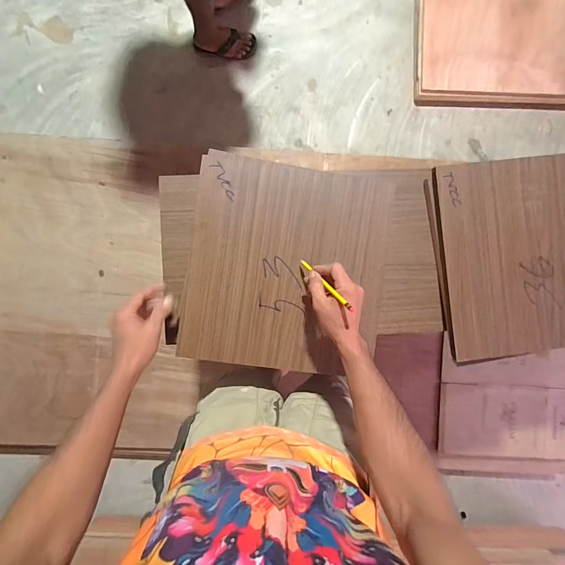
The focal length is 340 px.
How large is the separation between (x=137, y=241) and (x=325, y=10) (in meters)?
1.28

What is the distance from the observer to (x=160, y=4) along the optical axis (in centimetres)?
144.1

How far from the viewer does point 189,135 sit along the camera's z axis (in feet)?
4.91

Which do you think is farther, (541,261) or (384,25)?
(384,25)

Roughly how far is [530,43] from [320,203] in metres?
1.43

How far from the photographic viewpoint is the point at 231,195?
0.65 m

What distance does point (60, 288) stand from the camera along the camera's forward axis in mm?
1408

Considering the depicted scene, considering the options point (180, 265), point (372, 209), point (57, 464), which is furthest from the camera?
point (180, 265)

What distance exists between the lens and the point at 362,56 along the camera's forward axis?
144.8 cm

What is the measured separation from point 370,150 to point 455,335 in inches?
43.13

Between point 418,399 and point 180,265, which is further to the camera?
point 418,399

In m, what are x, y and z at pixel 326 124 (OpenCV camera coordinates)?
(0.200, -0.708, 1.483)

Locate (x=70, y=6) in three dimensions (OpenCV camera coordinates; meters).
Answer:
(-0.873, -1.144, 1.417)

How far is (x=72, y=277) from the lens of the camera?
1399 mm

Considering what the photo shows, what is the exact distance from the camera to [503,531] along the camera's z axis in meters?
1.50

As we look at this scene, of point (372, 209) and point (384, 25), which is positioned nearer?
point (372, 209)

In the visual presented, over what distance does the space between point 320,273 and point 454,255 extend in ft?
0.95

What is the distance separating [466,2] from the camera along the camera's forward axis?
132.8 cm

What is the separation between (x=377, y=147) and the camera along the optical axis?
1497 millimetres

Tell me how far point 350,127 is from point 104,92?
1078 mm

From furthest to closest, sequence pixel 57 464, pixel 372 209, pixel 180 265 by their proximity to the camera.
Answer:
1. pixel 180 265
2. pixel 372 209
3. pixel 57 464

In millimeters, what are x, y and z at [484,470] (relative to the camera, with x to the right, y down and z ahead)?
(894, 826, 1461)

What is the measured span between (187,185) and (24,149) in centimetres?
107.5
